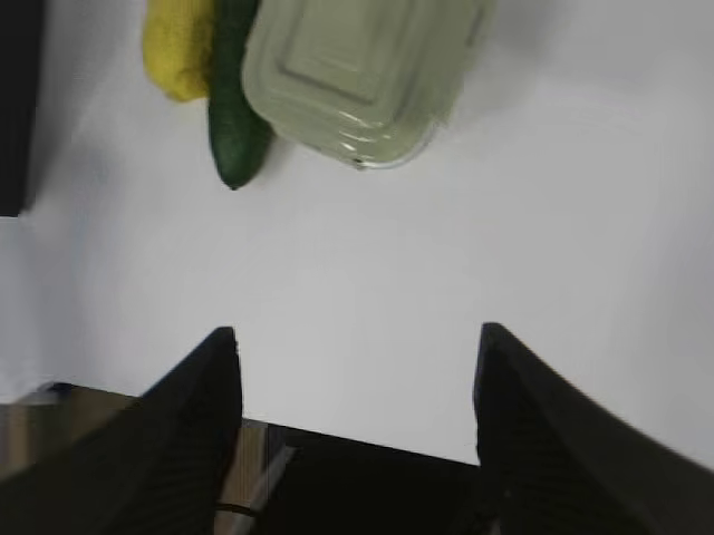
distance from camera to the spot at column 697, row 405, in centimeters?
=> Around 25.8 cm.
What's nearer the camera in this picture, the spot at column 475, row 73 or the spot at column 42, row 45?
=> The spot at column 475, row 73.
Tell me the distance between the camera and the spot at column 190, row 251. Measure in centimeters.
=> Around 36.0 cm.
